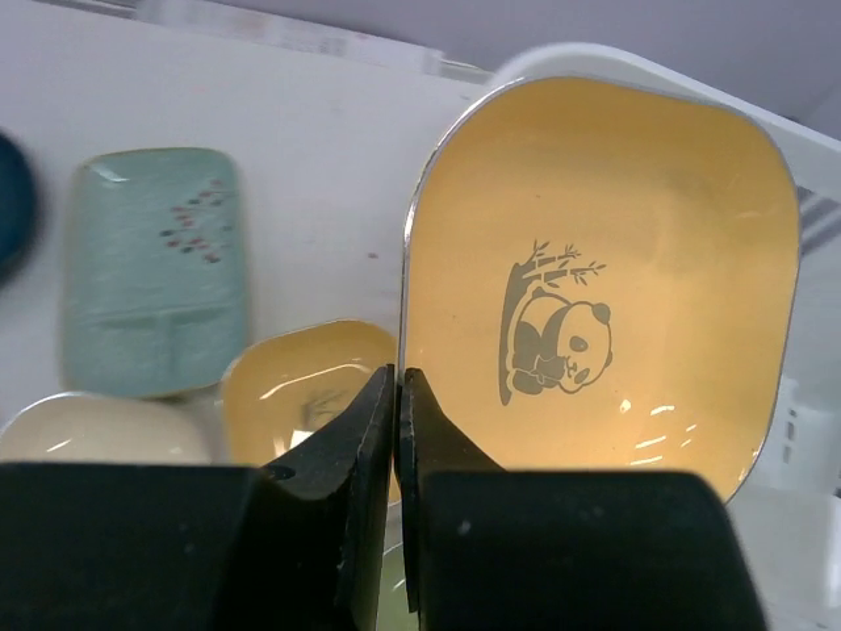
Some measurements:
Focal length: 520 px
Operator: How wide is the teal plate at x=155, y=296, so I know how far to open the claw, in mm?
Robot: 142
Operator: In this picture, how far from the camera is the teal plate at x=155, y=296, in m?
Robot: 0.412
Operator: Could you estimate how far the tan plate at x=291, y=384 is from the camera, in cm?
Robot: 40.6
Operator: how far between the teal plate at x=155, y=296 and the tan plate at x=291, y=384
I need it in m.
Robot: 0.132
